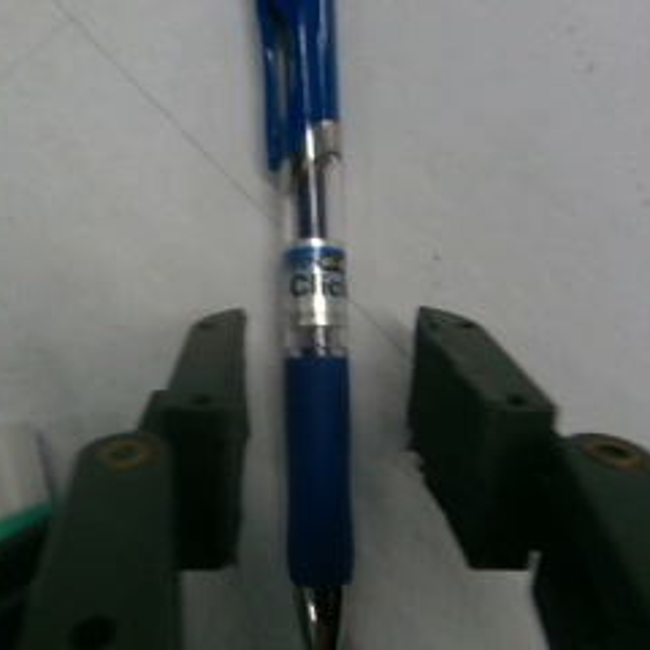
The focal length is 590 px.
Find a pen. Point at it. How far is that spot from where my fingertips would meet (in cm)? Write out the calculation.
Where the fingertips would meet: pixel (324, 358), depth ≈ 11.2 cm
Pen: pixel (315, 426), depth ≈ 10.1 cm
Ahead = object depth - fingertip depth = 10.1 - 11.2 = -1.1 cm
Right of the fingertips ≈ -0.2 cm
Down from the fingertips ≈ 1.1 cm
Total distance = sqrt(ahead^2 + right^2 + down^2) = sqrt((-1.1)^2 + (-0.2)^2 + 1.1^2) = 1.6 cm
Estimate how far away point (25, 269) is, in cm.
11.4
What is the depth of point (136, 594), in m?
0.05
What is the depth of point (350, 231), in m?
0.12
